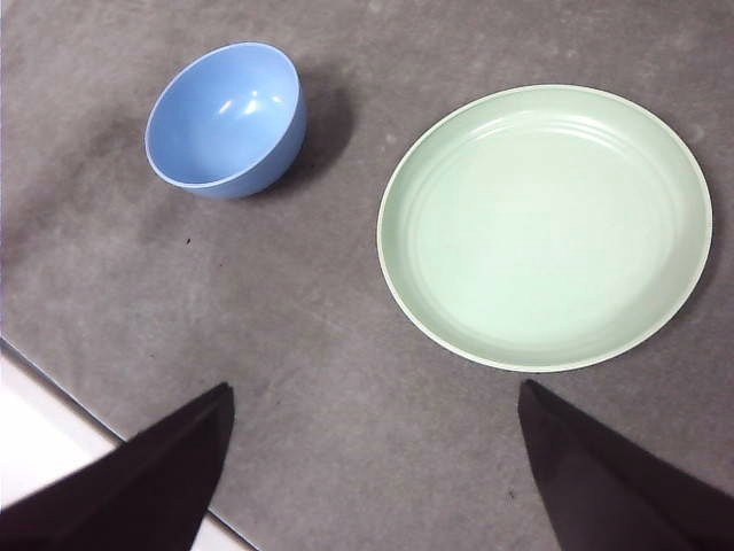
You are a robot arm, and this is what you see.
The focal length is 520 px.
What's the distance between the gripper's fingertips and the green plate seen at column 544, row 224? Tell me briefly. Answer: About 256 mm.
Is the target, the blue bowl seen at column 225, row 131, left or right of where the fingers are? Tell me briefly. Answer: Left, no doubt.
How far ahead of the fingertips, along the gripper's axis, is the blue bowl? Tell me briefly. Answer: About 369 mm along the axis.
As seen by the hand camera, should the hand move up or down to line up on the blue bowl? Tell me briefly. Answer: Camera frame says up.
